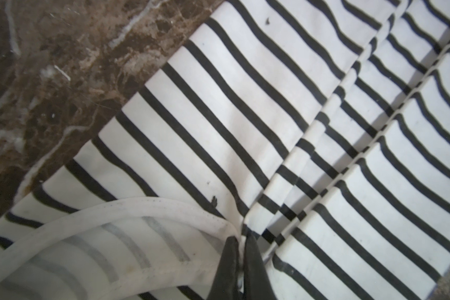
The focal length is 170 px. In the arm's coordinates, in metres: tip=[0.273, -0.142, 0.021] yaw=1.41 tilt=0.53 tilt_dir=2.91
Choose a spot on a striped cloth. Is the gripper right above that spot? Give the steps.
Striped cloth: at (310, 123)
Spot straight below the gripper: (240, 241)
Error right in the picture ≈ 0.041 m
Error up in the picture ≈ 0.063 m
Picture right, in the arm's axes = (cos(yaw), sin(yaw)) = (cos(1.41), sin(1.41)) = (0.160, 0.987)
Picture up, in the arm's axes = (-sin(yaw), cos(yaw)) = (-0.987, 0.160)
Move = error right × picture right + error up × picture up = 0.041 × (0.160, 0.987) + 0.063 × (-0.987, 0.160) = (-0.056, 0.051) m
Target = tip + move = (0.273, -0.142) + (-0.056, 0.051) = (0.217, -0.091) m
Distance to move = √((-0.056)² + 0.051²) = 0.076 m
Lined up (within 0.02 m)? 0.076 ≥ 0.02, so no
